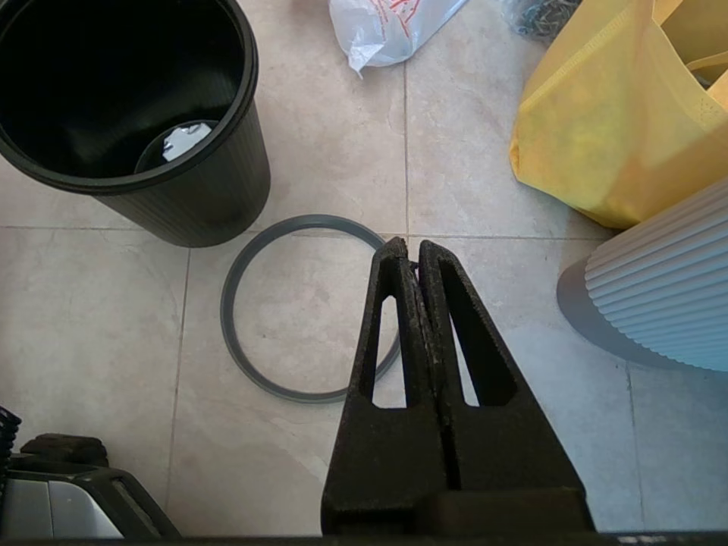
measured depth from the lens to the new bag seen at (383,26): 66.7 centimeters
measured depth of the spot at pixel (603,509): 61.9 centimeters
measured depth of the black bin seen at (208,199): 52.5 centimeters
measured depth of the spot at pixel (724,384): 65.8 centimeters
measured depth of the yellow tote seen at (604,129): 56.1 centimeters
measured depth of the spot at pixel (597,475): 62.8 centimeters
